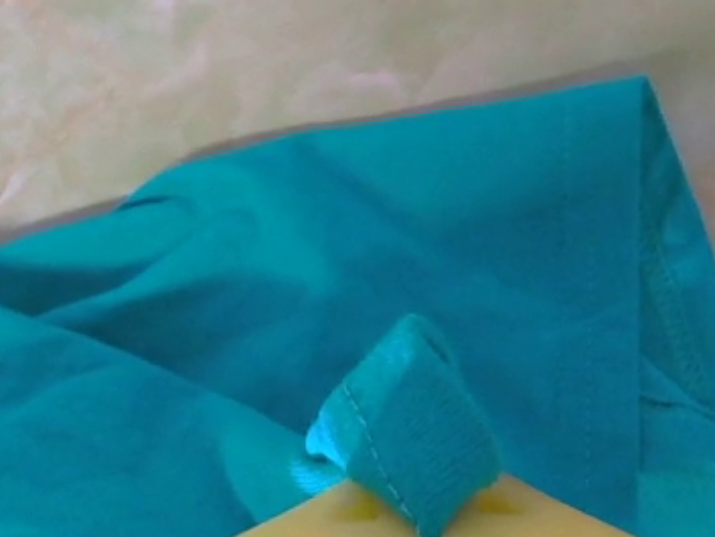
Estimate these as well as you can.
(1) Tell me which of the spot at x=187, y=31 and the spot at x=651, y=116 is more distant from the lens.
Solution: the spot at x=187, y=31
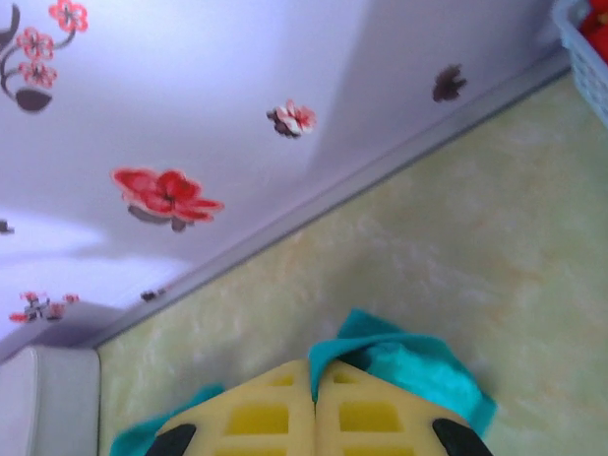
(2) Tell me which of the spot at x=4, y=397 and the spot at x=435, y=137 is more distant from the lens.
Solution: the spot at x=4, y=397
